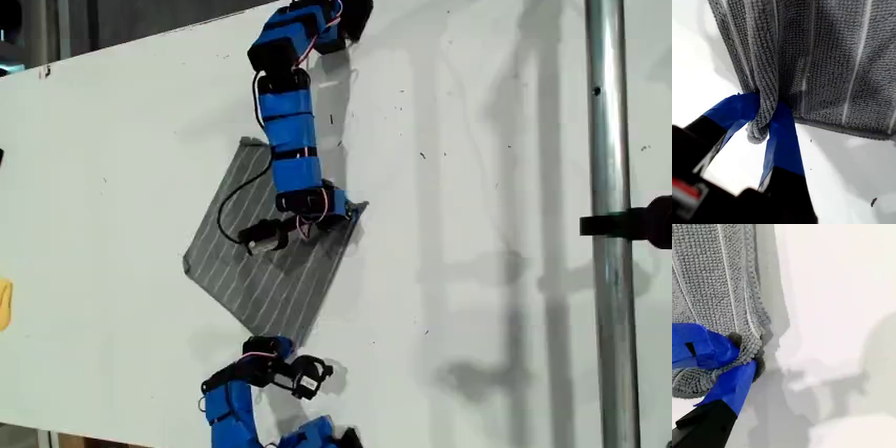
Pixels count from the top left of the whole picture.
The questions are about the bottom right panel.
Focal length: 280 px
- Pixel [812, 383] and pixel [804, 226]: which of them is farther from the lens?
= pixel [812, 383]
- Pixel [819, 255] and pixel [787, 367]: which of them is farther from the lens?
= pixel [787, 367]
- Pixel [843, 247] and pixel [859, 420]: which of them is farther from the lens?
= pixel [859, 420]
